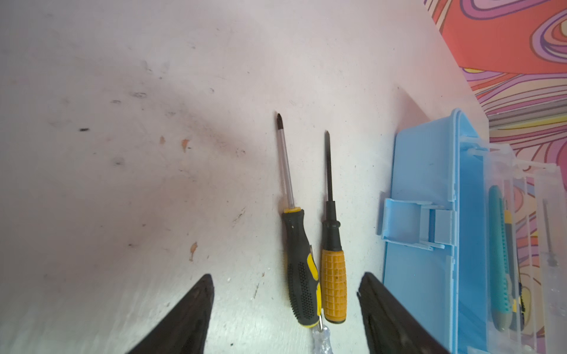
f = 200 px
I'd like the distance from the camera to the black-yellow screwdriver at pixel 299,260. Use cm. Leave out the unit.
15.1
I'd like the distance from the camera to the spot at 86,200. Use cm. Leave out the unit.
10.1
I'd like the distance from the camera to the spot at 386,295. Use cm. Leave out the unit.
7.8
